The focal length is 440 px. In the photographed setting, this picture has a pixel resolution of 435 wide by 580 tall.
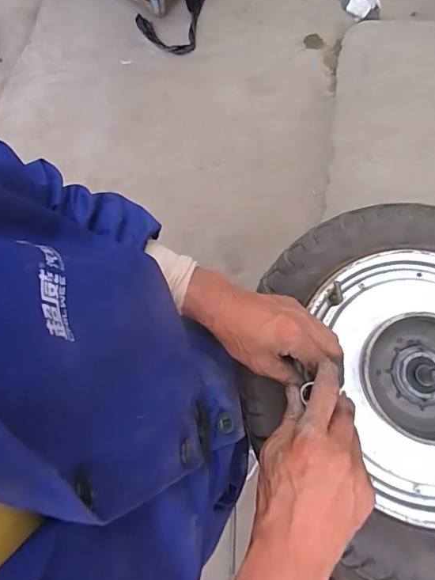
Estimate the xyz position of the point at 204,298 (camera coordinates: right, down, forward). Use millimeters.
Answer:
(-14, 3, 479)

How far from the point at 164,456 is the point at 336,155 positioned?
1.463 meters

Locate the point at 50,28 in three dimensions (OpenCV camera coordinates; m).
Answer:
(-0.659, -1.022, 1.548)

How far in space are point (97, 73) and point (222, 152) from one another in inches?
23.49

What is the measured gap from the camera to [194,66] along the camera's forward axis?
1.607 meters

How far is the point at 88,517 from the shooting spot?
246mm

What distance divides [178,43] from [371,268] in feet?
4.773

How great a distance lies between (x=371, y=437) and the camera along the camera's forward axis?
512 millimetres

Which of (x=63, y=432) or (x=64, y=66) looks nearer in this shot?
(x=63, y=432)

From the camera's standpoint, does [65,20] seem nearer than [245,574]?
No

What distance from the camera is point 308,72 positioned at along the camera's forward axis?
160.3 centimetres

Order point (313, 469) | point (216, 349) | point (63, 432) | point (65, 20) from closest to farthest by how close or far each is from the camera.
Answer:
point (63, 432), point (313, 469), point (216, 349), point (65, 20)

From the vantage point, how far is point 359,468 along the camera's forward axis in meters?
0.405

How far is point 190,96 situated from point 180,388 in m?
1.482

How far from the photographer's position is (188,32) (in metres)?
1.588

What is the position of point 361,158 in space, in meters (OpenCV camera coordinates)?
(0.529, -0.489, 1.560)

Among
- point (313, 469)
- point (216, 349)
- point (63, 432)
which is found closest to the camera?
point (63, 432)

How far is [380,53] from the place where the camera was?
1.565 meters

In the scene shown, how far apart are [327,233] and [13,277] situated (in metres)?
0.372

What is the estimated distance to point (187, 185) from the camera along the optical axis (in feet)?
5.308

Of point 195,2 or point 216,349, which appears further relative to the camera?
point 195,2

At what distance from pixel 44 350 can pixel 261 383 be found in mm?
311

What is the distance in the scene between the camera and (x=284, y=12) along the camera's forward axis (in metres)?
1.614
